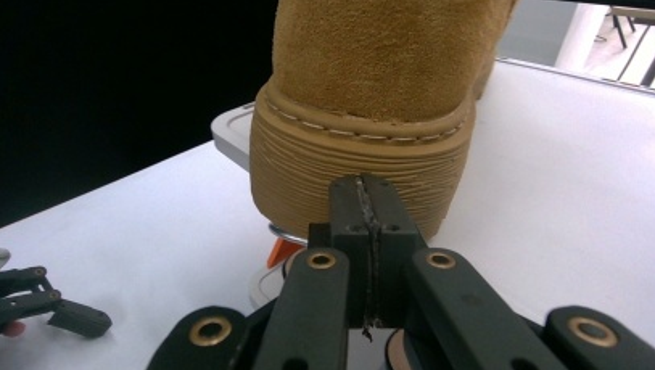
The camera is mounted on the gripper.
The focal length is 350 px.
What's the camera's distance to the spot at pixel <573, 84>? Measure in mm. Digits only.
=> 263
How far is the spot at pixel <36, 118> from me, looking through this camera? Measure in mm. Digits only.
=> 875
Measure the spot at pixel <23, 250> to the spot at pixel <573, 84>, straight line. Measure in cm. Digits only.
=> 53.3
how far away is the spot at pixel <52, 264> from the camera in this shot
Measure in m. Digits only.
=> 0.347
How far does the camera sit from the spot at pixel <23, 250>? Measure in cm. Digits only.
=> 36.2
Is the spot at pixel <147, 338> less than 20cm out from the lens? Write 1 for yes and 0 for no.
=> 0
